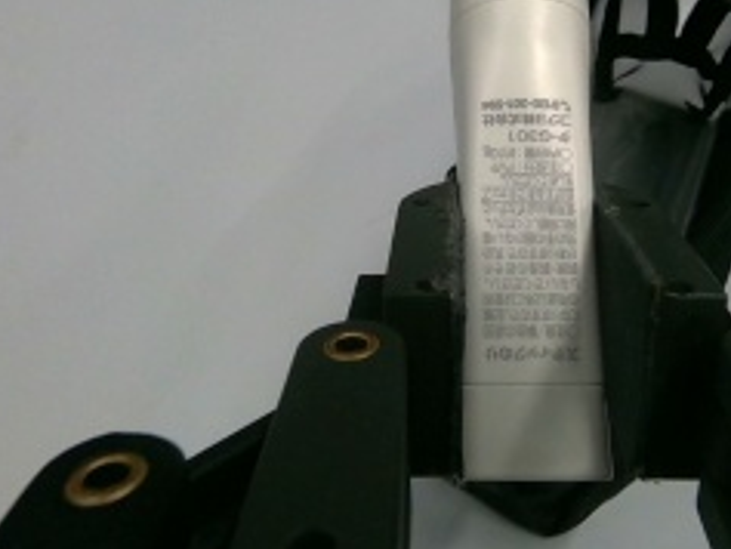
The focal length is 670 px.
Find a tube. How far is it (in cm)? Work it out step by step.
Pixel: (525, 192)
Edges: (460, 193), (592, 188)
Size in pixels = √((592 - 460)² + (193 - 188)²) = 132 px
Physical size ≈ 1.9 cm
Distance from the camera = focal length · physical size / size in pixels = 670 · 1.9 / 132 = 9.6 cm
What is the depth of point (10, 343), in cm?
22.7
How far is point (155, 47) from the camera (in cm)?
33.2
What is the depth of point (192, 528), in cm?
6.1
